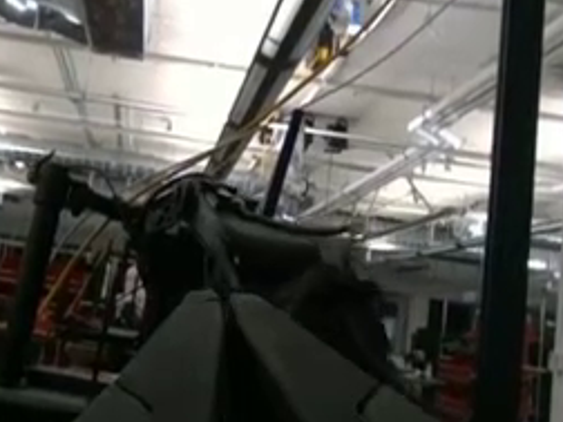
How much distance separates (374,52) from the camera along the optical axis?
3.91 m

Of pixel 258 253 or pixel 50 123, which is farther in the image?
pixel 50 123

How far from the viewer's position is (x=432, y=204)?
509.0cm

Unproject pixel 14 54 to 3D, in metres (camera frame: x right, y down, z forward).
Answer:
(-1.687, -0.992, 4.356)

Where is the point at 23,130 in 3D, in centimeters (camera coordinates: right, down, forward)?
(-187.1, -58.4, 502.0)

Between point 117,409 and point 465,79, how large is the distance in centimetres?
422.5

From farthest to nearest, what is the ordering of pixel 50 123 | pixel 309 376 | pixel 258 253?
pixel 50 123 → pixel 258 253 → pixel 309 376

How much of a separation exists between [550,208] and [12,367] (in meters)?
4.08

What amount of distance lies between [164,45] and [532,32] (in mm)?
3440

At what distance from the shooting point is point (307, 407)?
7.1 centimetres

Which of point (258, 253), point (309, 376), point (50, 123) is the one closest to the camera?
point (309, 376)

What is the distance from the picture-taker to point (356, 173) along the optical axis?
201.14 inches

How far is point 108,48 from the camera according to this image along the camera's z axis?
3.75 metres

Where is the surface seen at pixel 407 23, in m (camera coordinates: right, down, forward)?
(0.593, -0.911, 3.633)

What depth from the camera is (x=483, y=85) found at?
385.8 centimetres

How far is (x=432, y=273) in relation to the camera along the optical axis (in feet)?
16.24

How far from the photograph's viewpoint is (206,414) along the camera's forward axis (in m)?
0.07

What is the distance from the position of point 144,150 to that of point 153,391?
5.14 metres

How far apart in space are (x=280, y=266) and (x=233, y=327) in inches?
13.61

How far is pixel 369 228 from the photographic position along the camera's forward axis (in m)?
5.12

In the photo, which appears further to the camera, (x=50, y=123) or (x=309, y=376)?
(x=50, y=123)

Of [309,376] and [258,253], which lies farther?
[258,253]

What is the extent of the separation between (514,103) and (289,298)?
0.49m
